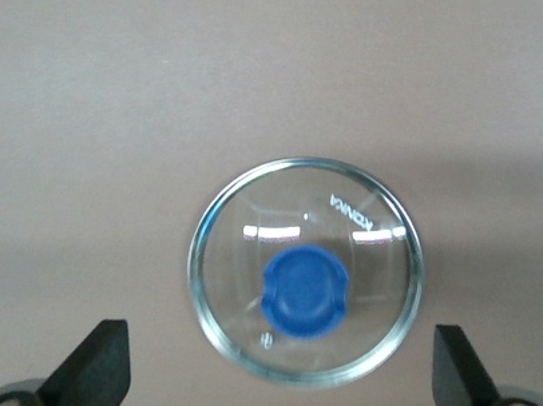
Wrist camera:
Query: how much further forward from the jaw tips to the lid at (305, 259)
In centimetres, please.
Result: For the fingertips to be even with the lid at (305, 259), the arm must advance 16.6 centimetres.
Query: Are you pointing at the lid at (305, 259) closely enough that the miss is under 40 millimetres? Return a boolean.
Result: true
